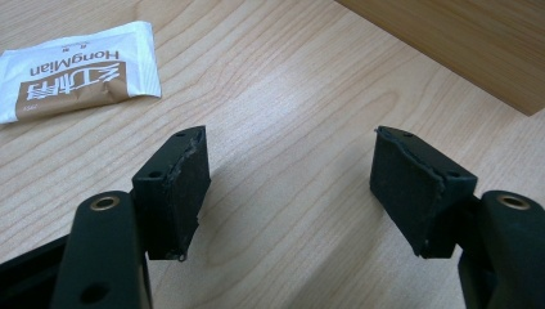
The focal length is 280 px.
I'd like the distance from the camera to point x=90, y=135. 11cm
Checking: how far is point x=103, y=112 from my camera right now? 12cm
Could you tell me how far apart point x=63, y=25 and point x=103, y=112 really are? 6cm
